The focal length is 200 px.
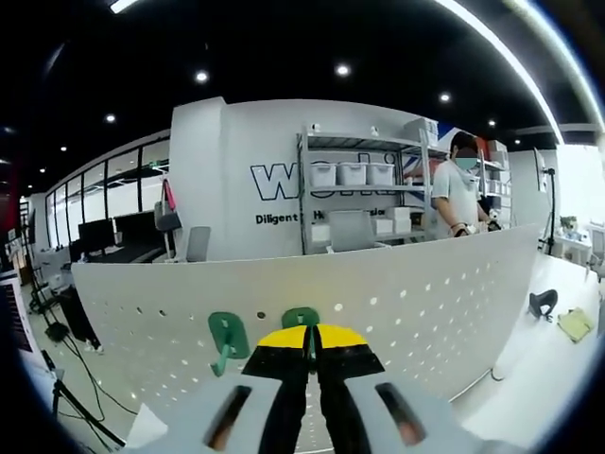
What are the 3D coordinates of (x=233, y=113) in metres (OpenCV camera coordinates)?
(-0.986, -1.594, 2.213)

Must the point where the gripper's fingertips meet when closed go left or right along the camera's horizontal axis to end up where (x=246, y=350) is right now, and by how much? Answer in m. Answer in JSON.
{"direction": "left", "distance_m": 0.043}

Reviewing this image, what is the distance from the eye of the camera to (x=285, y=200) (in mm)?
2511

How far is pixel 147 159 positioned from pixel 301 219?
2.915 metres

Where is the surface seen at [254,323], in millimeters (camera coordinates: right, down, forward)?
(-35, 62, 121)

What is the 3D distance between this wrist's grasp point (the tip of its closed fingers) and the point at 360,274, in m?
0.044

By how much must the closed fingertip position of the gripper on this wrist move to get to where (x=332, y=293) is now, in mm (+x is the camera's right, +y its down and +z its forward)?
(19, -10, 1)

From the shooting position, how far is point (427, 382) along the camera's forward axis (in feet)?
0.570

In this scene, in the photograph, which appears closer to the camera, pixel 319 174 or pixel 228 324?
pixel 228 324

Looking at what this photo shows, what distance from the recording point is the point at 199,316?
4.54 inches

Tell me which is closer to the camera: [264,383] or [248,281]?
[264,383]

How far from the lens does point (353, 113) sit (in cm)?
245.9

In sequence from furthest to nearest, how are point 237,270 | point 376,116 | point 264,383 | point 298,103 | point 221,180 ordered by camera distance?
point 376,116 > point 298,103 > point 221,180 > point 237,270 > point 264,383

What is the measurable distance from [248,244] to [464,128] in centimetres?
476.5

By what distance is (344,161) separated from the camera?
2531 mm

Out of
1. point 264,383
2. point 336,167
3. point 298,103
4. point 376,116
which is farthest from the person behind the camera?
point 376,116

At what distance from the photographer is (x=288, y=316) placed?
123mm

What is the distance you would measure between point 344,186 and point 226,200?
144.0cm

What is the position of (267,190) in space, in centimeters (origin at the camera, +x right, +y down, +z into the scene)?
(-49.7, -52.0, 245.4)

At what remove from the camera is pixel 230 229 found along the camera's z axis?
244.7 centimetres

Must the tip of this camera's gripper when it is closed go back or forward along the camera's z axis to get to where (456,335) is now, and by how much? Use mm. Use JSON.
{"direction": "forward", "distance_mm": 37}

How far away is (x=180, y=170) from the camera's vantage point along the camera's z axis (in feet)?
6.518

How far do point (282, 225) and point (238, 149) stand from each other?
45.04 inches

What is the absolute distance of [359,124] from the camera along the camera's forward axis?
2497 millimetres

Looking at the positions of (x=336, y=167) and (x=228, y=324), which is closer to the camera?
(x=228, y=324)

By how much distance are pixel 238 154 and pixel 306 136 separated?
102.0 centimetres

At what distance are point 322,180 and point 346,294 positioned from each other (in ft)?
6.418
